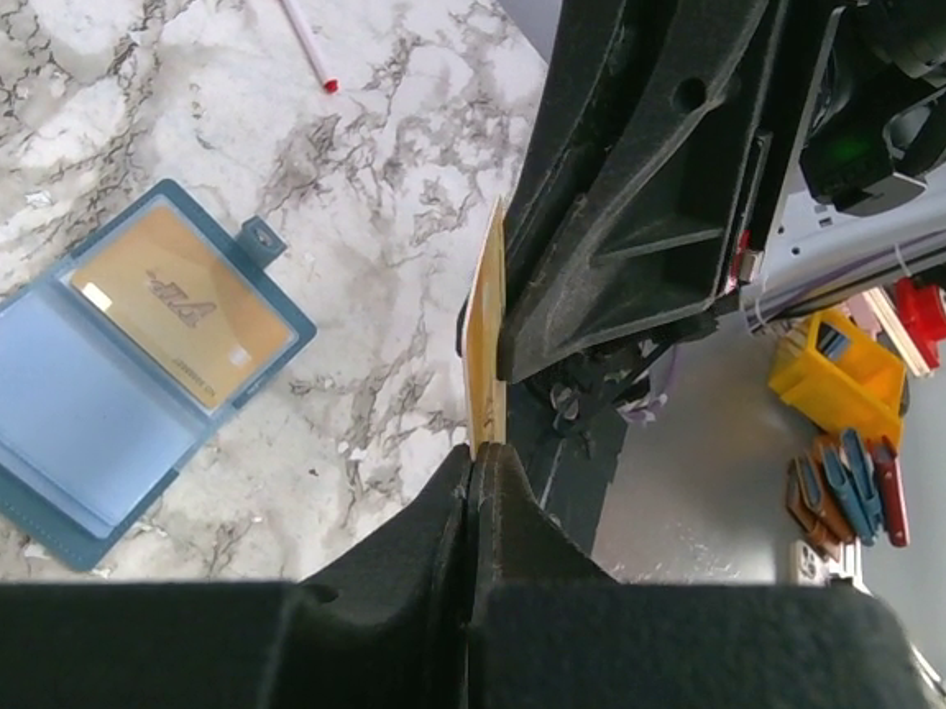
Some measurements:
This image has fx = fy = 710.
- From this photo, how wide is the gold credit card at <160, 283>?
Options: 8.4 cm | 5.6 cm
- 5.6 cm
